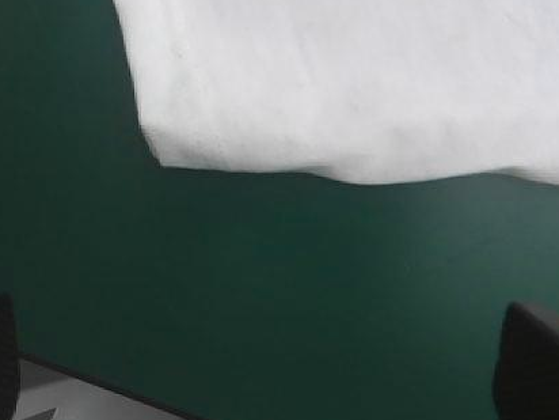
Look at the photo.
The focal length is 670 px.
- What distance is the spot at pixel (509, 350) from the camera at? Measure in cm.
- 12.1 centimetres.
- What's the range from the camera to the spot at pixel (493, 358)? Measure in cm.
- Approximately 23.2 centimetres.
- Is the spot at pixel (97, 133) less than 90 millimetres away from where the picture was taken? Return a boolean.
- False
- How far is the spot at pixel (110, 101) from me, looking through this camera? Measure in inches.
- Looks like 8.6 inches.
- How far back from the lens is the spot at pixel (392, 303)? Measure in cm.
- Around 22.9 centimetres.
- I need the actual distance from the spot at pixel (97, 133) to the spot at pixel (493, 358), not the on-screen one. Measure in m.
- Close to 0.152 metres.
